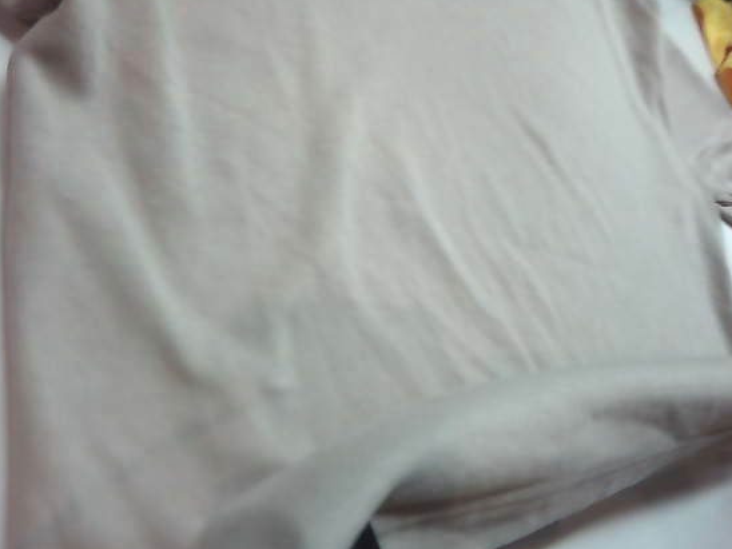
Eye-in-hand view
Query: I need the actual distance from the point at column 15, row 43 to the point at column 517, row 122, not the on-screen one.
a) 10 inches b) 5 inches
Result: a
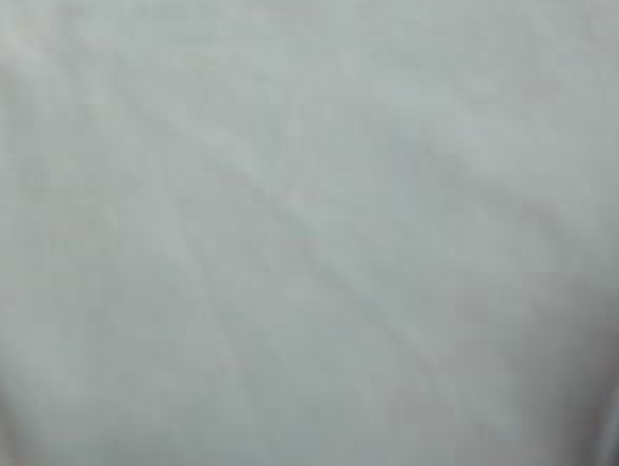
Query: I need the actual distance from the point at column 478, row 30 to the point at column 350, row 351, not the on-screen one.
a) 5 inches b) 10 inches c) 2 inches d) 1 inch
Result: c
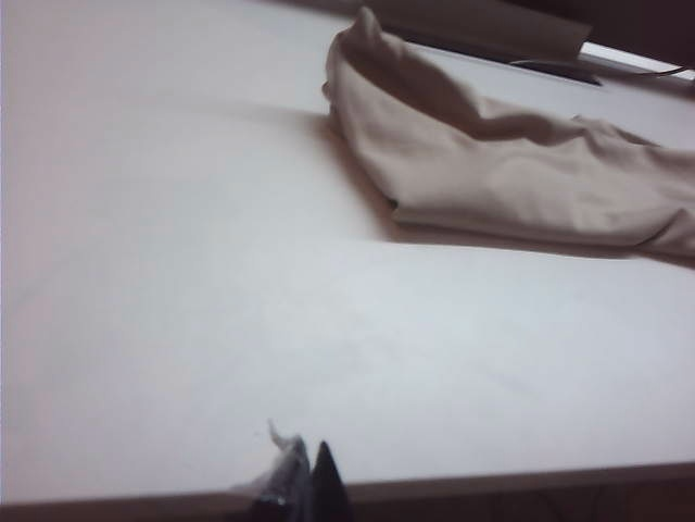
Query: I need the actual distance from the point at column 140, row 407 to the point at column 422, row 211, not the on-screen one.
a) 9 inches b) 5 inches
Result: a
